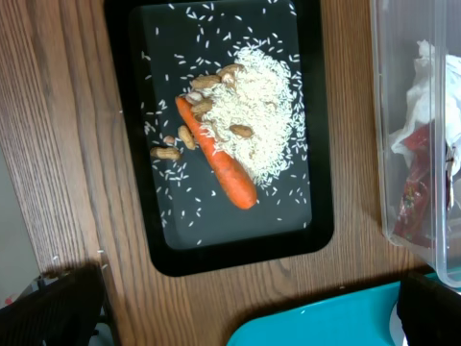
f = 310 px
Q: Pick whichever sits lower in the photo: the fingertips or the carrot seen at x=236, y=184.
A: The fingertips
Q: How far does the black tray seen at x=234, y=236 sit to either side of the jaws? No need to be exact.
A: Left 2 centimetres
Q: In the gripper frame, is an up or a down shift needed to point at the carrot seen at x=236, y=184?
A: Down
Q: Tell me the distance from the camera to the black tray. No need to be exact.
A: 35 centimetres
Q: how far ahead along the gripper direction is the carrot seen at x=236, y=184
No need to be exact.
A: 20 centimetres
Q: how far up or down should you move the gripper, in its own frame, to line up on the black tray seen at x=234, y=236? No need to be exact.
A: Down 14 centimetres
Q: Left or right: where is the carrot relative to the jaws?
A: Left
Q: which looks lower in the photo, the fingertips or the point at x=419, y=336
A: The point at x=419, y=336
